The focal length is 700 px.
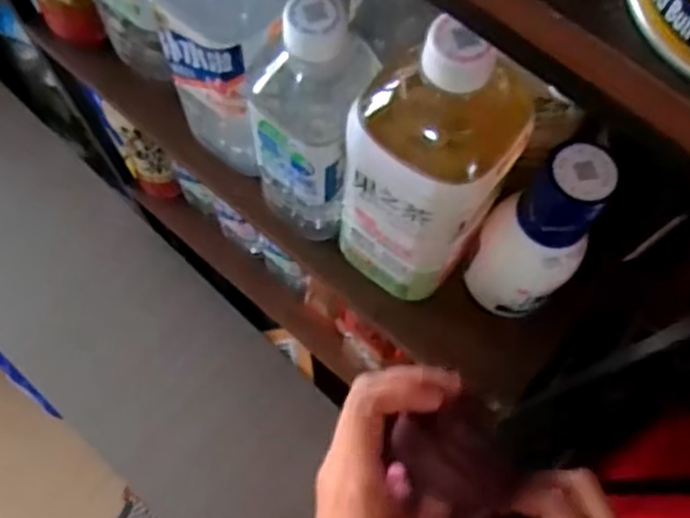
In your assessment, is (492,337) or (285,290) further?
(285,290)

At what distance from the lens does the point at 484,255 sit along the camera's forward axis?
0.43 metres

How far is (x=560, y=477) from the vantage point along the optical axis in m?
0.39

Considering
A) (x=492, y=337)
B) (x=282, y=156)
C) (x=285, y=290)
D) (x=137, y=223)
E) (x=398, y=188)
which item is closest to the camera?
(x=398, y=188)

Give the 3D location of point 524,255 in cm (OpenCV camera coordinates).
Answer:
(10.3, -0.2, 40.6)

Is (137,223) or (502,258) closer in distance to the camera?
(502,258)

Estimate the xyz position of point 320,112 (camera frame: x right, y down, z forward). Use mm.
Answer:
(-13, -75, 362)

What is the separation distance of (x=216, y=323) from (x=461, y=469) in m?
0.61

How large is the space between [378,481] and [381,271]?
0.14 metres

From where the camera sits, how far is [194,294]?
93.9cm

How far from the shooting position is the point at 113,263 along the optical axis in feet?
3.18

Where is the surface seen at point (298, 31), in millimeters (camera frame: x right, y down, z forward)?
(-22, -105, 325)

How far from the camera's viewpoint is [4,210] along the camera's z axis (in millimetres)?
956

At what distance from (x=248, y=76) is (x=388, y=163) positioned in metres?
0.10

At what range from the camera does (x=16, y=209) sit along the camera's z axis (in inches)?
37.67

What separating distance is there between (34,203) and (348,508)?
77.9cm

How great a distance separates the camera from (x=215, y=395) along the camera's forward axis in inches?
36.74

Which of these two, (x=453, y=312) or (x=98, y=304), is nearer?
(x=453, y=312)

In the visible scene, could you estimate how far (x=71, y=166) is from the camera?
964 mm

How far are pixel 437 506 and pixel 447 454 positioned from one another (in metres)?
0.03

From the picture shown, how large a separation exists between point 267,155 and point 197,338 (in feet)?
1.90

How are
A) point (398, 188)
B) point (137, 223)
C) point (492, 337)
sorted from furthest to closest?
point (137, 223) > point (492, 337) > point (398, 188)

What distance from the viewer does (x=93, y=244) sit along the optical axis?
0.97 m
